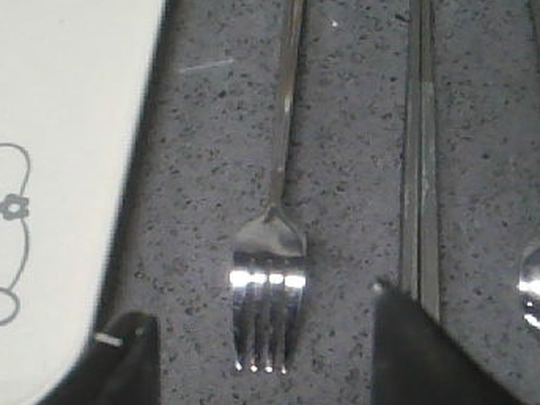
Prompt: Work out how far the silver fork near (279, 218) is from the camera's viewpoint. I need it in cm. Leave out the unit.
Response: 27.3

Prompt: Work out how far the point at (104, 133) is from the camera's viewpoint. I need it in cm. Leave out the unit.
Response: 29.5

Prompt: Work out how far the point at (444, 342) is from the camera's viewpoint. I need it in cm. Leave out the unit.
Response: 10.0

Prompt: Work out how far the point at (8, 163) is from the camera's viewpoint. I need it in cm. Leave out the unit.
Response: 28.9

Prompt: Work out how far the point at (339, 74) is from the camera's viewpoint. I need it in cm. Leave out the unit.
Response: 30.9

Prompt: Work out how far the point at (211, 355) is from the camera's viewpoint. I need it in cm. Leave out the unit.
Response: 25.3

